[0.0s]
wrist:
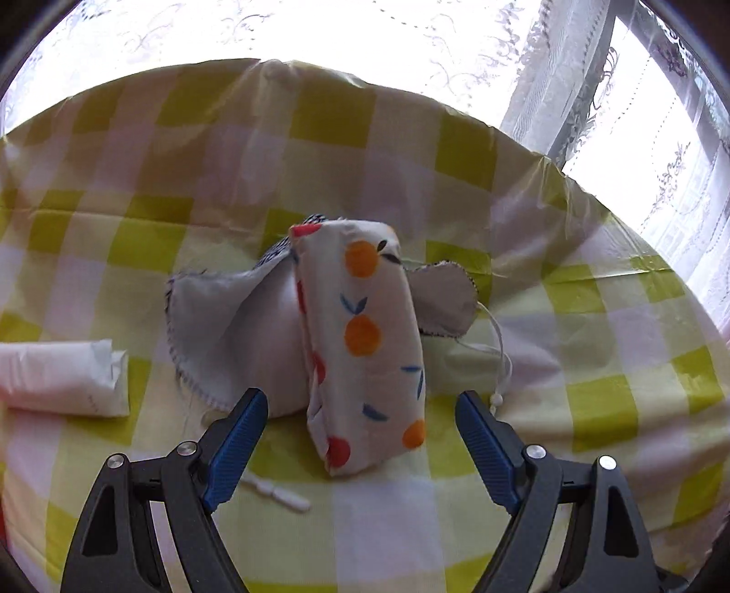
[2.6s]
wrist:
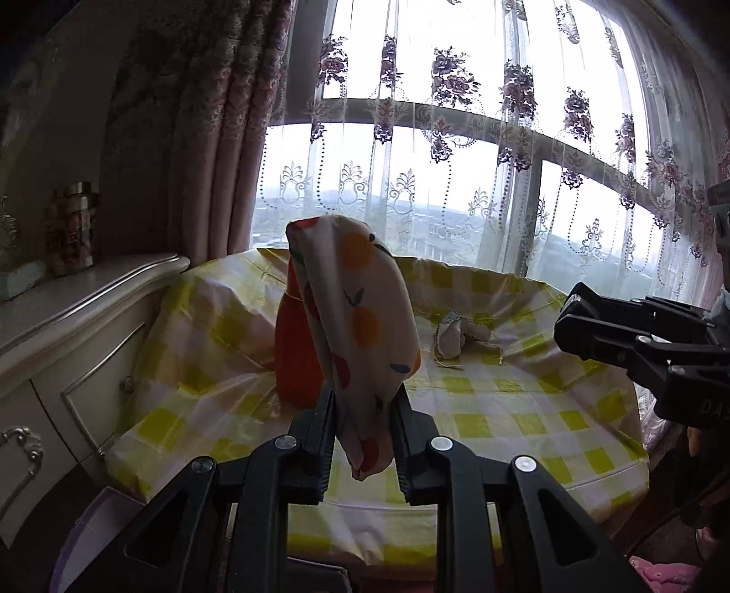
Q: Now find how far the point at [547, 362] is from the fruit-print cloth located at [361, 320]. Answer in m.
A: 0.583
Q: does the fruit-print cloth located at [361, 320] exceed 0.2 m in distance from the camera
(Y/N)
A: N
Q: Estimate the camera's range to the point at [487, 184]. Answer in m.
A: 0.639
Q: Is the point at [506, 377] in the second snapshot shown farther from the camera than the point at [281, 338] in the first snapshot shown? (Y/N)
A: Y
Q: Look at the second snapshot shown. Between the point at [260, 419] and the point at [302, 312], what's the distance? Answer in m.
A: 0.168
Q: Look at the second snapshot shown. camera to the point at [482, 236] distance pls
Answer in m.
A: 0.699
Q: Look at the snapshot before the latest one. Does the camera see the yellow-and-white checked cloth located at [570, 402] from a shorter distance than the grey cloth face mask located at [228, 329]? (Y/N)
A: N
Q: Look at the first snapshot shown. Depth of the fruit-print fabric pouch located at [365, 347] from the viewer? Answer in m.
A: 0.117
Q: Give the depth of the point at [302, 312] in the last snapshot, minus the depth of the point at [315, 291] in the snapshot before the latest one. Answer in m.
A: 0.252
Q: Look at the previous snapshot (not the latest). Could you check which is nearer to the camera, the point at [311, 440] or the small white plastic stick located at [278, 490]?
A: small white plastic stick located at [278, 490]
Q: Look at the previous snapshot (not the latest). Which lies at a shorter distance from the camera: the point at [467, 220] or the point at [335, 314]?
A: point at [335, 314]
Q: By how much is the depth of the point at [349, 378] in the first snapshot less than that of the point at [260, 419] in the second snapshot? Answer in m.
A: 0.251
